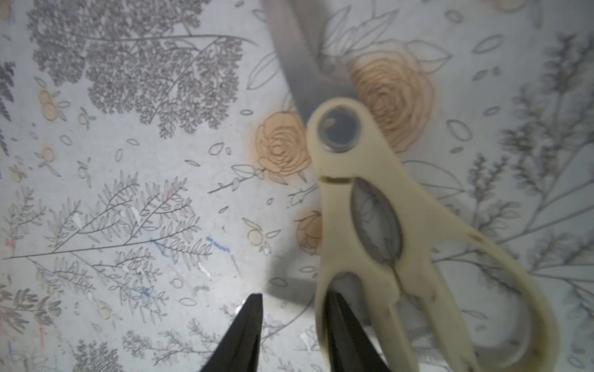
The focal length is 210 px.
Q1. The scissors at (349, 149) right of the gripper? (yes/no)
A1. yes

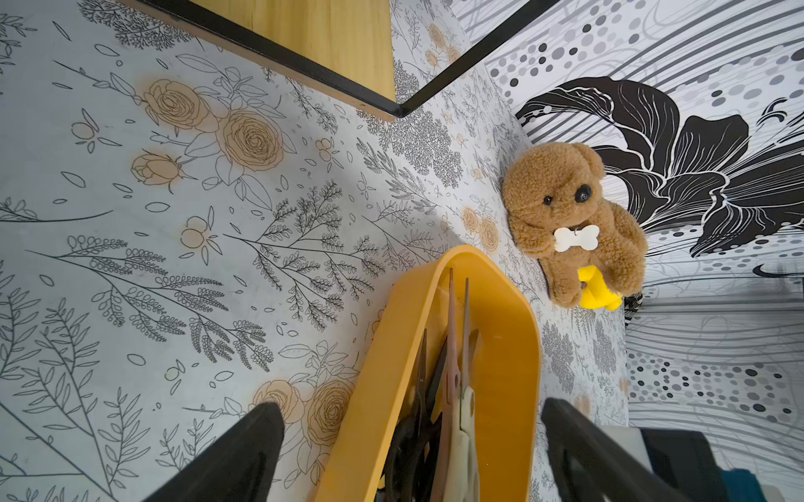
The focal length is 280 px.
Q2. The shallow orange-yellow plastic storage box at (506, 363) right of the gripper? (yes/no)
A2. yes

